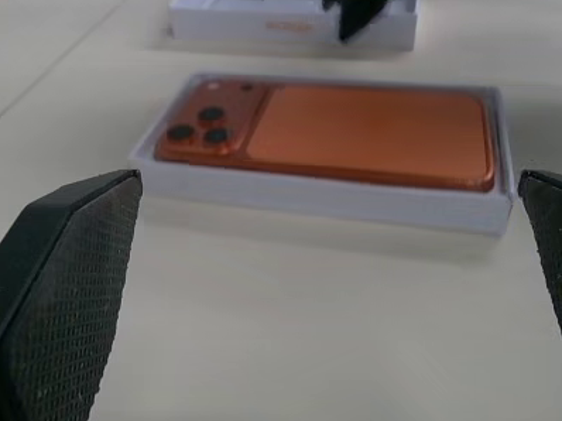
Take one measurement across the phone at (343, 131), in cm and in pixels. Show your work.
True size ≈ 15.5 cm
Edge pixels: (169, 120), (493, 142)
Size in pixels = sqrt((493 - 169)^2 + (142 - 120)^2) = 325 px
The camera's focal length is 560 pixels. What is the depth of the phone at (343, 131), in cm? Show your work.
Distance from the camera = focal length * true size / size in pixels = 560 * 15.5 / 325 = 26.7 cm
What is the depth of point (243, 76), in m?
0.314
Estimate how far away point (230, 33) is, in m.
0.404
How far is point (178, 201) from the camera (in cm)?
26.6
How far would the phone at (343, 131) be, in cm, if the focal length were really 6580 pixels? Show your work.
Distance from the camera = focal length * true size / size in pixels = 6580 * 15.5 / 325 = 313.8 cm
